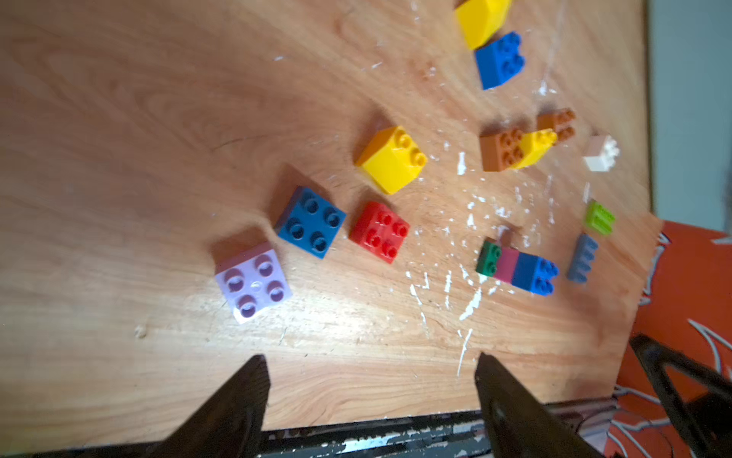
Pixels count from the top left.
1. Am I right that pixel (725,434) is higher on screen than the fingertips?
no
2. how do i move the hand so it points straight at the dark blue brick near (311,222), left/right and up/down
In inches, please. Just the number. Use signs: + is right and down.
[-1.4, -0.7]
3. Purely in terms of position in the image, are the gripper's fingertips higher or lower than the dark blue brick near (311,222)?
lower
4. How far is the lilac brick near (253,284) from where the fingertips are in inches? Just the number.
3.2
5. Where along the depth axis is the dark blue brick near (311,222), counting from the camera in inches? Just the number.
6.0
